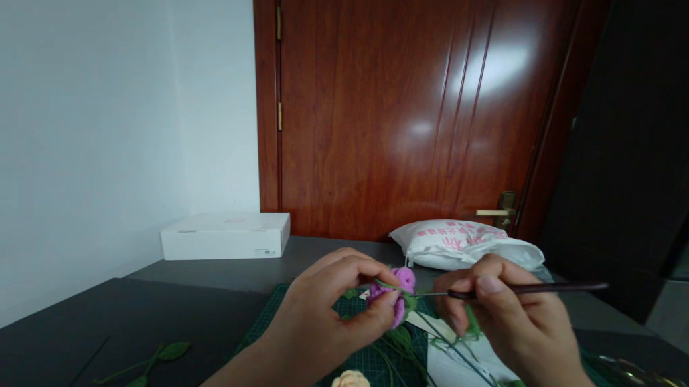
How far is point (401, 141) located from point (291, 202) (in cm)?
54.9

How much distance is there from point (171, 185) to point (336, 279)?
108.4cm

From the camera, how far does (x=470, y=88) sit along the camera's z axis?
0.722 metres

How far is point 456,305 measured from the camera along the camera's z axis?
0.160 m

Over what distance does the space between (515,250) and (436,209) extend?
31.8cm

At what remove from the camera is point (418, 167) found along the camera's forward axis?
2.636ft

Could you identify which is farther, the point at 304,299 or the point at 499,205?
the point at 499,205

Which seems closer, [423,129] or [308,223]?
[423,129]

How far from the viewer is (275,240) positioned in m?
0.667

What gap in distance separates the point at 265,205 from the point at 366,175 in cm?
46.0

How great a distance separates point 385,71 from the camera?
73.2cm

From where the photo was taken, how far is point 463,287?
15.8 cm

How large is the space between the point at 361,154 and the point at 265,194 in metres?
0.457

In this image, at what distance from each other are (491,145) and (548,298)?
0.785 metres

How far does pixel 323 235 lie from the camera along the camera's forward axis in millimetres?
924

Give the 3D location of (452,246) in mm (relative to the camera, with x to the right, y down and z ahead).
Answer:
(287, 186, 562)

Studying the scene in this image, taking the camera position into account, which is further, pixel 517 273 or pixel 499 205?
pixel 499 205

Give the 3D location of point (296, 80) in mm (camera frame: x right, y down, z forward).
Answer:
(-175, -544, 776)

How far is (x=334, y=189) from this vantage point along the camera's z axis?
0.862 metres

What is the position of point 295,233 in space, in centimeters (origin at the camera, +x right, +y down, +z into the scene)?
(-22.2, 23.7, 94.8)

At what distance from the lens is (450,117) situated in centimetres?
75.1
